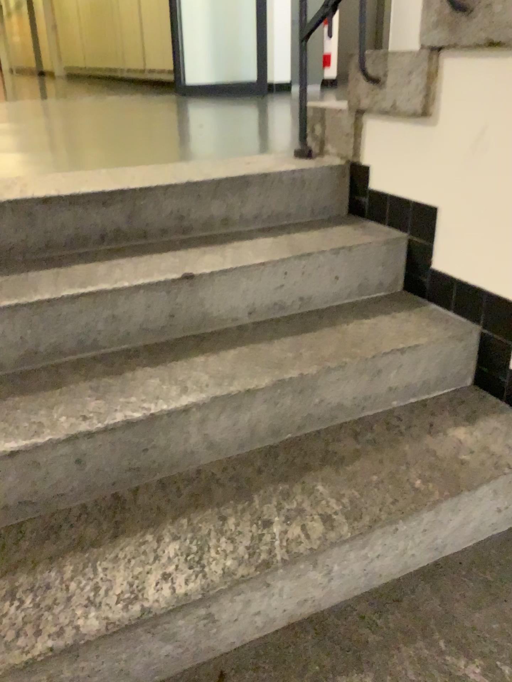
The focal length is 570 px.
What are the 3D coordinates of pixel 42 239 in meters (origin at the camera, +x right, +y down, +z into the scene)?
(-0.54, -0.24, 1.45)

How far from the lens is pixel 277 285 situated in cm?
147

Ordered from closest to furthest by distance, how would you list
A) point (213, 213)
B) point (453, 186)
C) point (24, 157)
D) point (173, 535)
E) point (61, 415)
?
point (173, 535), point (61, 415), point (453, 186), point (213, 213), point (24, 157)

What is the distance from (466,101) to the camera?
1.30 meters

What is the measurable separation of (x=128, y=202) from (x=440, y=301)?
2.87ft

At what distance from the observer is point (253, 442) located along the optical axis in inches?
49.1

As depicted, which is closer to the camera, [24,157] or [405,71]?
[405,71]

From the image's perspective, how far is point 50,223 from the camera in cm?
144

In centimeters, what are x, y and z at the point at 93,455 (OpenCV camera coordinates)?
(-31, 23, 109)

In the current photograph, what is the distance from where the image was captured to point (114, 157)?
6.40 feet

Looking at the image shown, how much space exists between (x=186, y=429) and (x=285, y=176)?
35.4 inches

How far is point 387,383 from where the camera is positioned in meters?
1.35

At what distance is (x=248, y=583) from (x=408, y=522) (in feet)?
1.10

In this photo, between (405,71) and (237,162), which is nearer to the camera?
(405,71)

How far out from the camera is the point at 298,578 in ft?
3.34

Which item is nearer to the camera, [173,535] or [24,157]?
[173,535]

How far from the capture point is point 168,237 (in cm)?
158

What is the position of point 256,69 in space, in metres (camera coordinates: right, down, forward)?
(0.01, -2.14, 4.62)

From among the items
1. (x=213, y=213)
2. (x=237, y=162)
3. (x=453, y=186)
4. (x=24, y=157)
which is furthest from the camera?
(x=24, y=157)

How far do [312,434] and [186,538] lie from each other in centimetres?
40

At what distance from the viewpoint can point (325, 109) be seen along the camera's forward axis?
1.74m

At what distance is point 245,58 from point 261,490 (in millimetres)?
4258

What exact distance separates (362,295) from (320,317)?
0.17m
